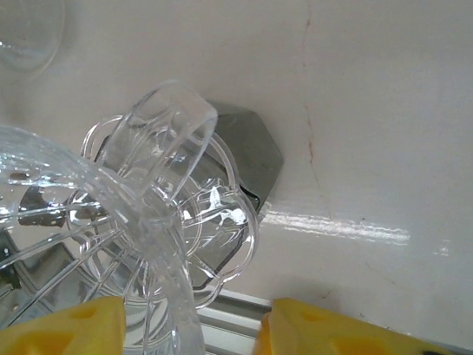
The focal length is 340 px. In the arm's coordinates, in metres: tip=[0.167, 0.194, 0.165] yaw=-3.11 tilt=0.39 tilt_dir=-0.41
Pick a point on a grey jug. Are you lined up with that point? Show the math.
Grey jug: pixel (254, 153)
Where the gripper would land: (277, 178)
Offset right in the image ≈ -0.016 m
Offset up in the image ≈ 0.017 m
Image right, in the arm's axes = (cos(yaw), sin(yaw)) = (cos(-3.11), sin(-3.11)) = (-1.000, -0.032)
Image up, in the arm's axes = (-sin(yaw), cos(yaw)) = (0.032, -1.000)
Move = offset right × image right + offset up × image up = -0.016 × (-1.000, -0.032) + 0.017 × (0.032, -1.000) = (0.017, -0.016) m
New position = tip + move = (0.167, 0.194) + (0.017, -0.016) = (0.184, 0.178) m
Distance to move = √(0.017² + (-0.016)²) = 0.023 m
Lined up (within 0.02 m)? 0.023 ≥ 0.02, so no
